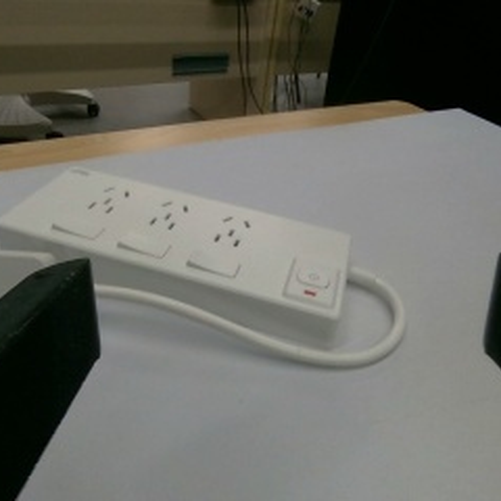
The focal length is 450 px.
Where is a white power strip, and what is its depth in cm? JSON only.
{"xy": [239, 261], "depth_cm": 27.0}
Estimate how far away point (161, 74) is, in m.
1.464
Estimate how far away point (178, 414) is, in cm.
21.3
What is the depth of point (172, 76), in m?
1.483
